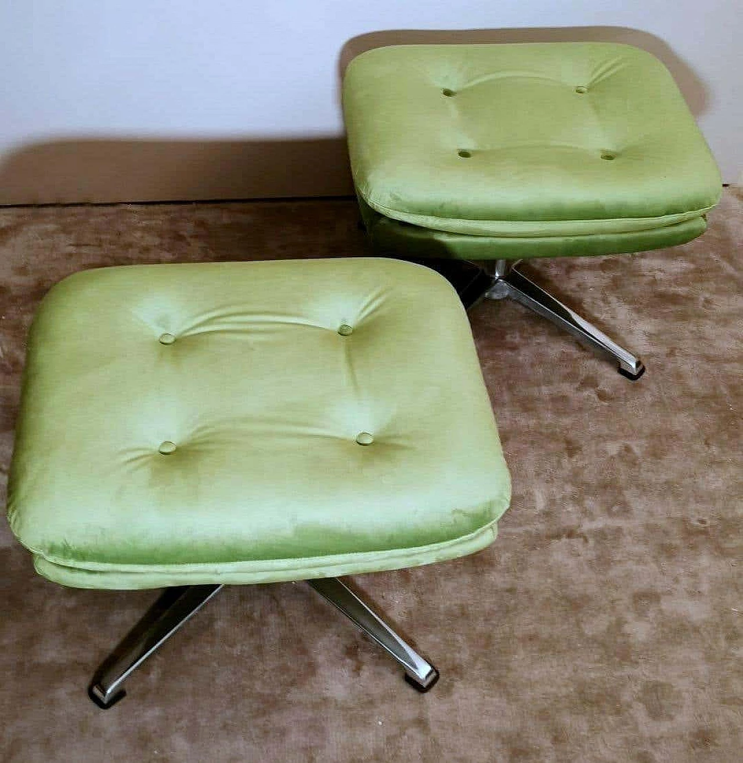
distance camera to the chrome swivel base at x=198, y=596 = 1.62 meters
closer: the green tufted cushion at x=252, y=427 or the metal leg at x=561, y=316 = the green tufted cushion
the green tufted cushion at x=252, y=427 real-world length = 0.49 meters
